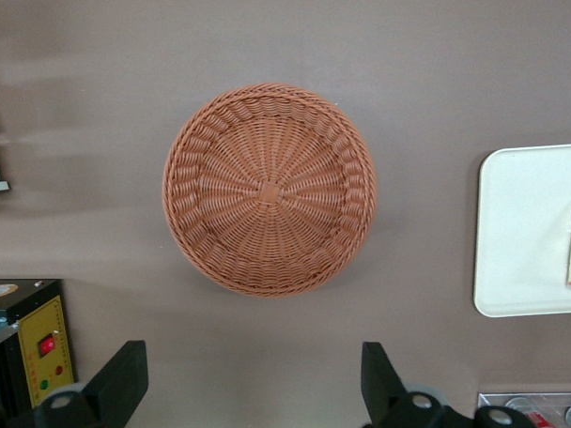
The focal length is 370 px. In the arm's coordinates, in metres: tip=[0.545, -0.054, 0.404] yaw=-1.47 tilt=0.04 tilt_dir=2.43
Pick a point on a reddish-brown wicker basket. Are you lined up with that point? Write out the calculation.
Reddish-brown wicker basket: at (270, 177)
Where the gripper would land: (282, 215)
Gap right in the image: about -0.018 m
Gap up in the image: about 0.055 m
Image right, in the arm's axes = (cos(yaw), sin(yaw)) = (cos(-1.47), sin(-1.47)) = (0.101, -0.995)
Image up, in the arm's axes = (-sin(yaw), cos(yaw)) = (0.995, 0.101)
Move = gap right * image right + gap up * image up = -0.018 * (0.101, -0.995) + 0.055 * (0.995, 0.101) = (0.053, 0.023) m
New position = tip + move = (0.545, -0.054) + (0.053, 0.023) = (0.598, -0.031) m
Distance to move = sqrt(0.053^2 + 0.023^2) = 0.058 m
Lined up (within 0.02 m)? 0.058 >= 0.02, so no
